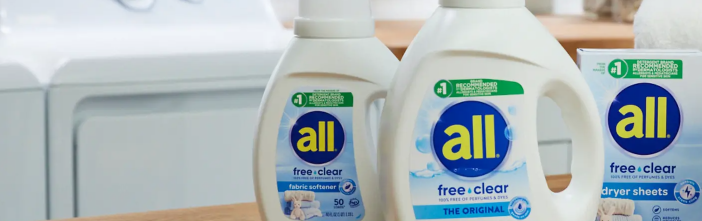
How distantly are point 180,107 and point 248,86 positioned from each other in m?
0.13

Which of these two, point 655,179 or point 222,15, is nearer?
point 655,179

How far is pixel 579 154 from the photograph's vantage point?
2.01 feet

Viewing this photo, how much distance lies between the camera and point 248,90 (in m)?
1.86

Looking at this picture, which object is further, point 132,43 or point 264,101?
point 132,43

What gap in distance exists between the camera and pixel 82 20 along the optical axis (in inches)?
80.9

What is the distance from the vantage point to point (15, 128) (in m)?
1.71

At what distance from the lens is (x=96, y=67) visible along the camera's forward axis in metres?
1.73

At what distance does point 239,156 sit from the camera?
1845 millimetres

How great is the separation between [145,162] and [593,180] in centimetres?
131

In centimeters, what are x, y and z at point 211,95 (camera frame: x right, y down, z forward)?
(-26, -3, 185)

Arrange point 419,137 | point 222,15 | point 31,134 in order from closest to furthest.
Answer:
point 419,137
point 31,134
point 222,15

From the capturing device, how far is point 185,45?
6.27 ft

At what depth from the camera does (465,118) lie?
57cm

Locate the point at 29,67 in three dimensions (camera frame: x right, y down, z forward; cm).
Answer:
(-55, -7, 171)

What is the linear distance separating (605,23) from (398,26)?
507mm

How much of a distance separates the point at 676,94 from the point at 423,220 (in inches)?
7.4

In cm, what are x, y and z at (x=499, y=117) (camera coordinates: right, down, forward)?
(9, 0, 57)

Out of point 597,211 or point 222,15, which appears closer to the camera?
point 597,211

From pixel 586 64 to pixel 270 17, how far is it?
1.63m

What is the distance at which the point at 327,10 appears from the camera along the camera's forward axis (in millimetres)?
648

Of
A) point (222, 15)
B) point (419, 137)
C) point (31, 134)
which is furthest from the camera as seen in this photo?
point (222, 15)

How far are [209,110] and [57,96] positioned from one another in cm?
27
